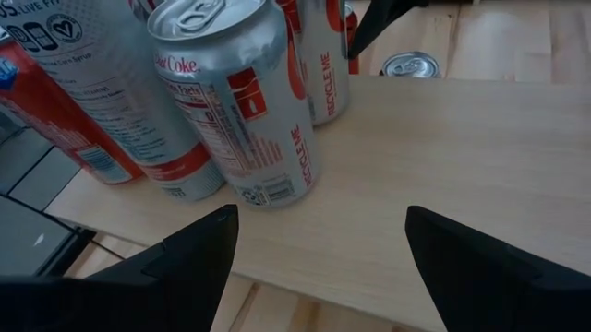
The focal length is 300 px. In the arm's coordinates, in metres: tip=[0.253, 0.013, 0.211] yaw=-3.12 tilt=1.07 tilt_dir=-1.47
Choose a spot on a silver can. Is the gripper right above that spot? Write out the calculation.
Silver can: at (235, 102)
Spot straight below the gripper: (336, 291)
Gap right in the picture ~ -0.033 m
Gap up in the picture ~ 0.046 m
Picture right, in the arm's axes = (cos(yaw), sin(yaw)) = (cos(-3.12), sin(-3.12)) = (-1.000, -0.022)
Picture up, in the arm's axes = (-sin(yaw), cos(yaw)) = (0.022, -1.000)
Move = gap right * picture right + gap up * picture up = -0.033 * (-1.000, -0.022) + 0.046 * (0.022, -1.000) = (0.034, -0.045) m
Goal = tip + move = (0.253, 0.013) + (0.034, -0.045) = (0.287, -0.032) m
Length of the move = sqrt(0.034**2 + (-0.045)**2) = 0.056 m
Lined up (within 0.02 m)? 0.056 >= 0.02, so no
